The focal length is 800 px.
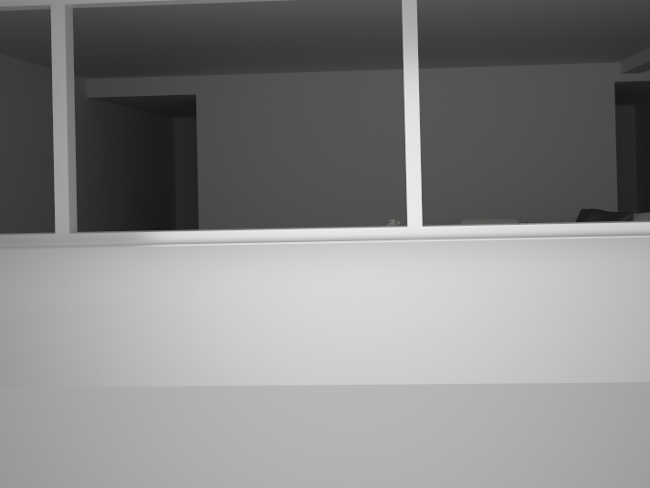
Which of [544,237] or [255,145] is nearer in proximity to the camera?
[544,237]

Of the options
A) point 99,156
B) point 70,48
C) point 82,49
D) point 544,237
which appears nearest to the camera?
point 544,237

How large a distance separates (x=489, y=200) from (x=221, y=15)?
15.7 feet

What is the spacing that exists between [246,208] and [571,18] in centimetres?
491

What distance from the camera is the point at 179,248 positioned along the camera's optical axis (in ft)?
15.7

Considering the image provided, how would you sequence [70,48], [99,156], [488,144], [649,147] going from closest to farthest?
[70,48], [488,144], [99,156], [649,147]

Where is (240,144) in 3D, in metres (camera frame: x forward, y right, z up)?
(10.10, -1.07, 1.25)

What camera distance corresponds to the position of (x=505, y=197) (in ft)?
32.4

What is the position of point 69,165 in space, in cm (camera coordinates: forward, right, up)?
(450, -142, 44)

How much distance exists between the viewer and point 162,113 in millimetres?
13124

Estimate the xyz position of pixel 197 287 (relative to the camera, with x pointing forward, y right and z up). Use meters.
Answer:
(4.80, -0.75, -0.25)

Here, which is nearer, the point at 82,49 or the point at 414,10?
the point at 414,10

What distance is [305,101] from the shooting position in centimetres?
998

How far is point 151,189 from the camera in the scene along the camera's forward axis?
12.9 m

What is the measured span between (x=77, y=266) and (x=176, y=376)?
2.89ft

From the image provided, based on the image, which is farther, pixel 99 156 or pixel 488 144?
pixel 99 156

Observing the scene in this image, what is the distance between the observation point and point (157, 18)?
6352 millimetres

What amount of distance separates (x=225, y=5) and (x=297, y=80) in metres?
4.12

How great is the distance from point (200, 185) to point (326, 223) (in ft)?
5.48

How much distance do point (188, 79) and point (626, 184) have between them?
781 cm

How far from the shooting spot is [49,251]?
486cm

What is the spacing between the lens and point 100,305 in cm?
486

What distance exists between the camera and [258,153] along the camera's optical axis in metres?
10.1
